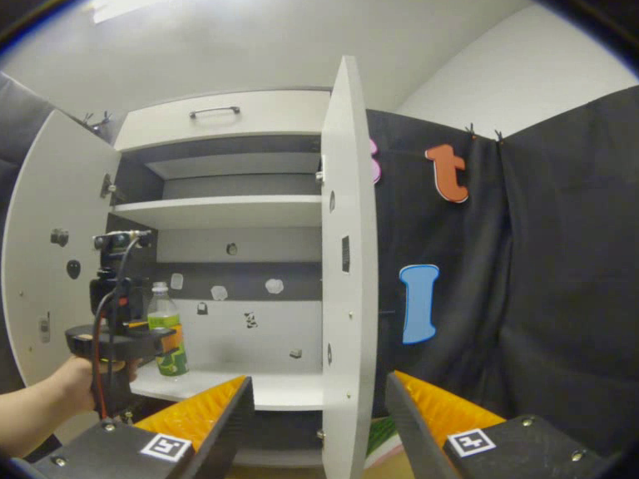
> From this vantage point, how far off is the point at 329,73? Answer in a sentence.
Seen from the camera, the point at 329,73 lies at a depth of 177.3 cm.
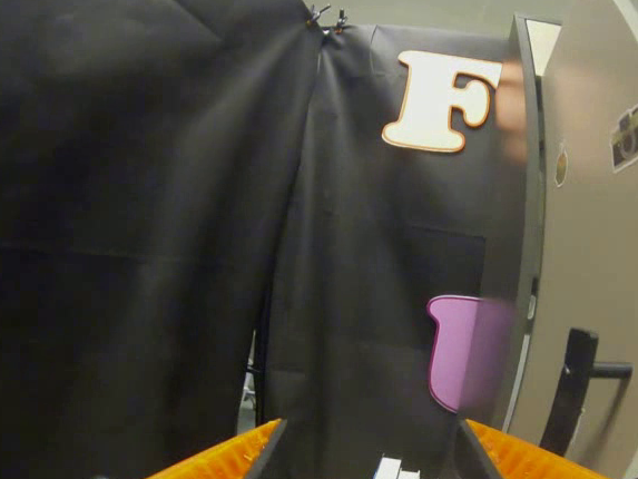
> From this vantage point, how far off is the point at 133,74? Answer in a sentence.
Seen from the camera, the point at 133,74 lies at a depth of 33.4 cm.
